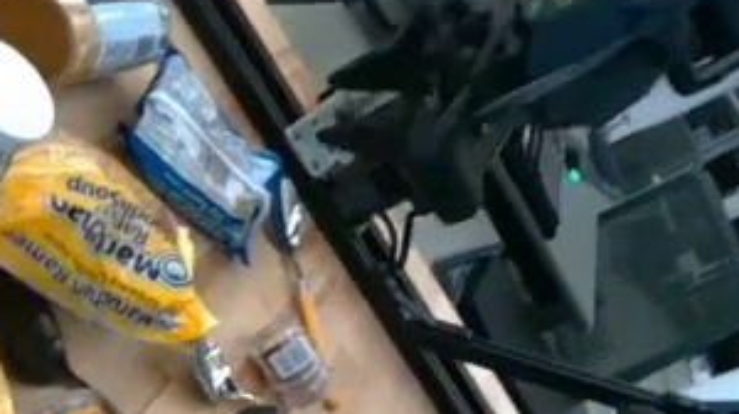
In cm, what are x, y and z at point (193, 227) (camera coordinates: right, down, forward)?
(-12.2, 1.6, 55.9)

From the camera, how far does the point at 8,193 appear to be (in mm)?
357

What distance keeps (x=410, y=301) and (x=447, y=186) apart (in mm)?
308

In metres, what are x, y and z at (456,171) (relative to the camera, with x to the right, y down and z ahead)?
(0.050, -0.019, 0.457)

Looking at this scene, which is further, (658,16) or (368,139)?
(368,139)

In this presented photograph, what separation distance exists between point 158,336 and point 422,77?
9.85 inches

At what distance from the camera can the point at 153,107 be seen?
536 millimetres

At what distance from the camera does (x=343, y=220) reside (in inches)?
28.86

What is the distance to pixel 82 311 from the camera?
0.391 metres

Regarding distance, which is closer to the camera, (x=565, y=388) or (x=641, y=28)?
(x=641, y=28)

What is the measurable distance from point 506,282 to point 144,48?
158.0 centimetres

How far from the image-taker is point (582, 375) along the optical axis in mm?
727

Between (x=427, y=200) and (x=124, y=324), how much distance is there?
7.15 inches

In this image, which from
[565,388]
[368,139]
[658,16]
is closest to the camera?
[658,16]

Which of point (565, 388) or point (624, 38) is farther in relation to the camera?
point (565, 388)

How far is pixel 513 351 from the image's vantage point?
0.735m

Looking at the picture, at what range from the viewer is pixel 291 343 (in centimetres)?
53.2

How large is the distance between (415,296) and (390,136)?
1.030 ft

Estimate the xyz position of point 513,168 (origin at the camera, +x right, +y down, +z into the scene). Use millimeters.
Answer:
(213, -54, 1193)

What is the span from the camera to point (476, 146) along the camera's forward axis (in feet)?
1.547

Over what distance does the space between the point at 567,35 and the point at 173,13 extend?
0.367 m

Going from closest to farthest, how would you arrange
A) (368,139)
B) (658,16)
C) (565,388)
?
1. (658,16)
2. (368,139)
3. (565,388)

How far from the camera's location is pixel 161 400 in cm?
45.1
